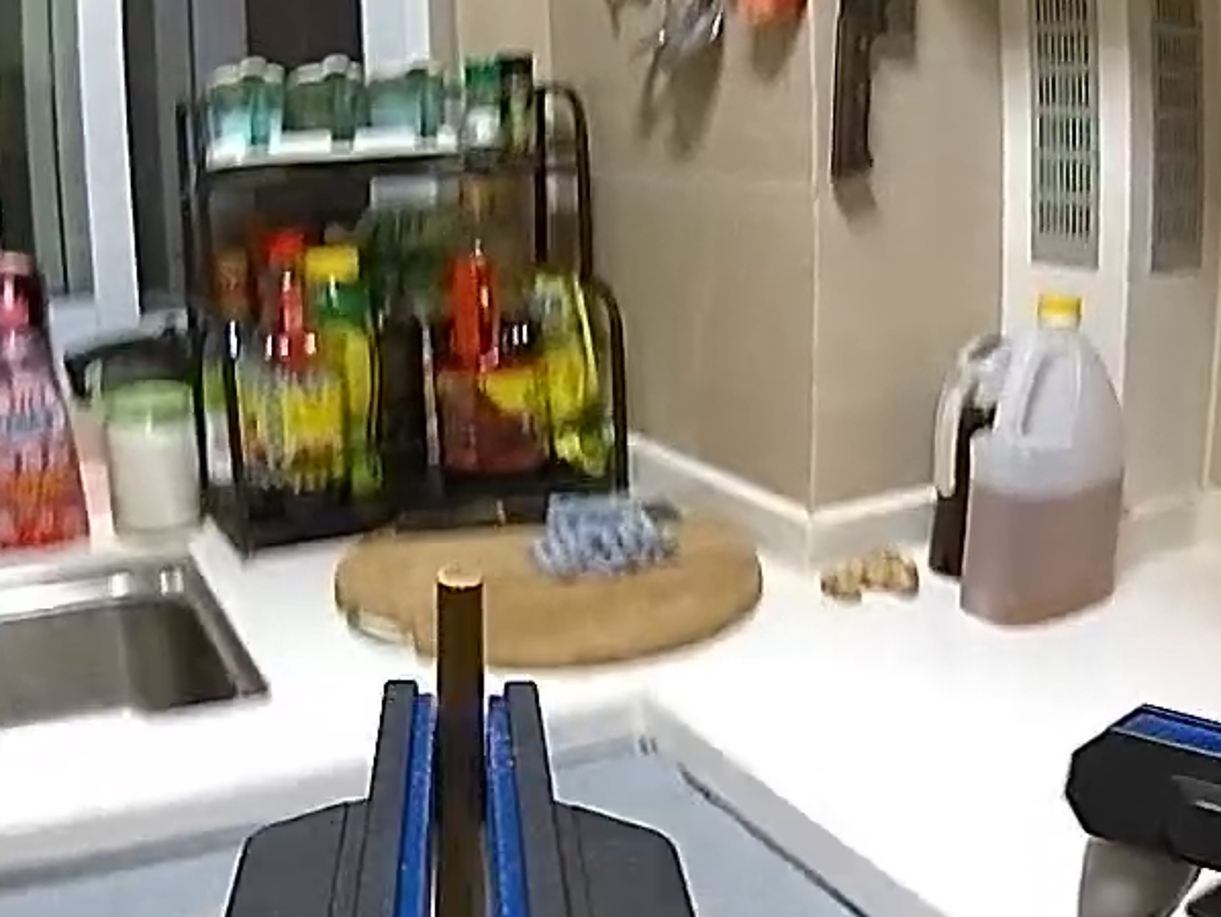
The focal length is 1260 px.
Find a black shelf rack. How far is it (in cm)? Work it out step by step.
Pixel: (546, 156)
Edge pixels: (190, 330), (618, 304)
Span in the image = √((618 − 190)² + (330 − 304)²) = 429 px
Actual span ≈ 42.4 cm
Depth = focal length × actual span ÷ span in the image = 1260 × 42.4 ÷ 429 = 124.5 cm
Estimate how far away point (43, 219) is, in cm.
129.9
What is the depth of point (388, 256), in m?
1.26
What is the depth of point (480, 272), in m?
1.22
